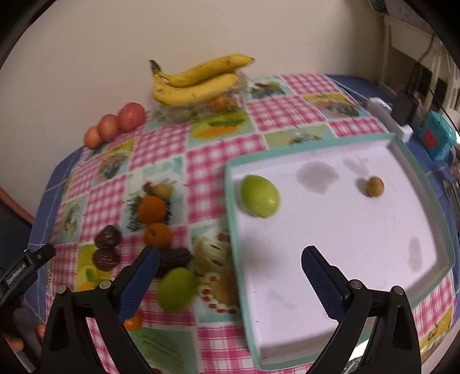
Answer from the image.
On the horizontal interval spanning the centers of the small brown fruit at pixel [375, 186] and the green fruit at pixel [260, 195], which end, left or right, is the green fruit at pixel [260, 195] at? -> Left
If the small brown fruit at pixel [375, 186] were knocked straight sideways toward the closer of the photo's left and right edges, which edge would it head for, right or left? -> Right
